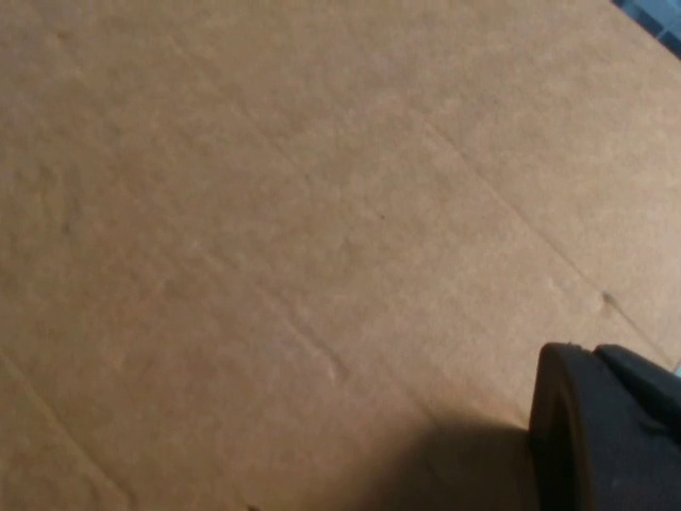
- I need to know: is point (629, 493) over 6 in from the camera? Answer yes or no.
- no
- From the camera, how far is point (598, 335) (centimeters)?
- 20.4 cm
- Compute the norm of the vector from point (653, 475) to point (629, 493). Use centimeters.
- 0.6 cm
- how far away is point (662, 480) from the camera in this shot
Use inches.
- 3.0 in
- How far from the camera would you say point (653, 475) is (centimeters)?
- 7.6 cm
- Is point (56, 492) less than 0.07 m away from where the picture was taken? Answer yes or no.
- no
